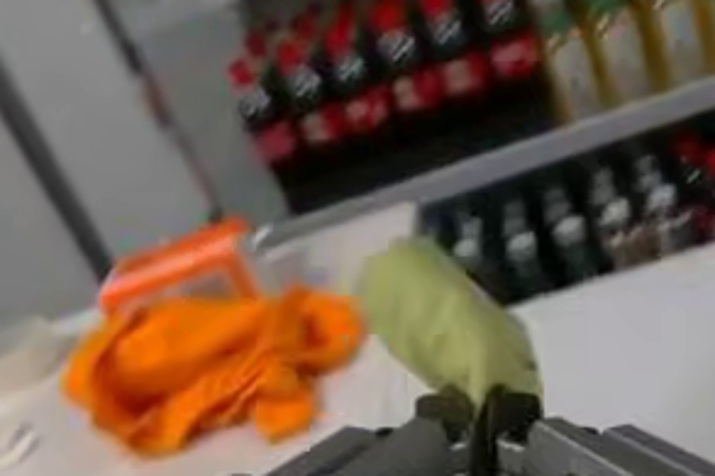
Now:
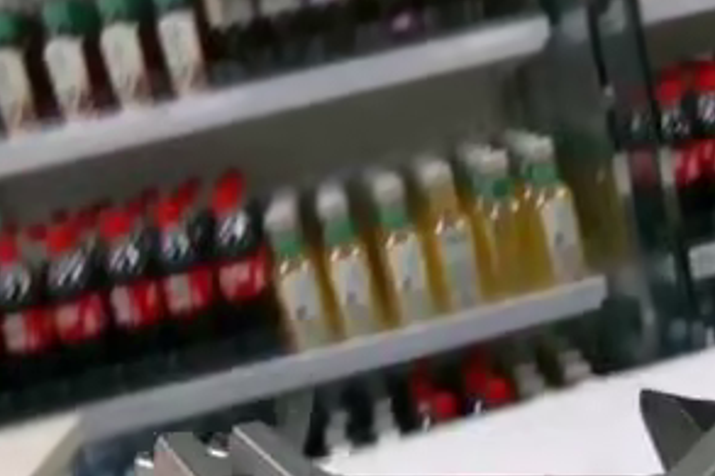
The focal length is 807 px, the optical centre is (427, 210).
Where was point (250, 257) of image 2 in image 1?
[519, 34]
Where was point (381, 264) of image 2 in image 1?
[651, 28]
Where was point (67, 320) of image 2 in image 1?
[357, 112]
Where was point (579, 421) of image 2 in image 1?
out of view
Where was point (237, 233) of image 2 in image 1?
[507, 11]
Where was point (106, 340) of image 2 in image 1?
[394, 125]
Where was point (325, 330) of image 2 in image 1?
[598, 98]
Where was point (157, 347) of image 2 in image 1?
[440, 129]
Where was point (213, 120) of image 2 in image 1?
out of view
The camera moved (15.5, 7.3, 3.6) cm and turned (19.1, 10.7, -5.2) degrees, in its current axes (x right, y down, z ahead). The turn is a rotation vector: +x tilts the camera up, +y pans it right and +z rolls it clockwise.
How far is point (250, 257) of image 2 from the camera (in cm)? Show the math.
Same point in image 1: (519, 34)
Lens distortion: small
With the camera's turn undone = (519, 34) rotated by (-19.1, -10.7, 5.2) degrees = (369, 309)
Disparity in x = 369 - 250 = 119 px
Pixels from centre = 369 - 427 = -58 px
Depth = (focal length * move right - pixels from centre * move ahead) / disparity = (807 * 15.5 - (-58) * 3.6) / 119 = (12508.5 - (-208.8)) / 119 = 12717.3 / 119 = 106.9 cm
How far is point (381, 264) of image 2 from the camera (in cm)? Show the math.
Same point in image 1: (651, 28)
Lens distortion: small
With the camera's turn undone = (651, 28) rotated by (-19.1, -10.7, 5.2) degrees = (494, 316)
Disparity in x = 494 - 381 = 113 px
Pixels from centre = 494 - 427 = 67 px
Depth = (focal length * move right - pixels from centre * move ahead) / disparity = (807 * 15.5 - 67 * 3.6) / 113 = (12508.5 - 241.2) / 113 = 12267.3 / 113 = 108.6 cm
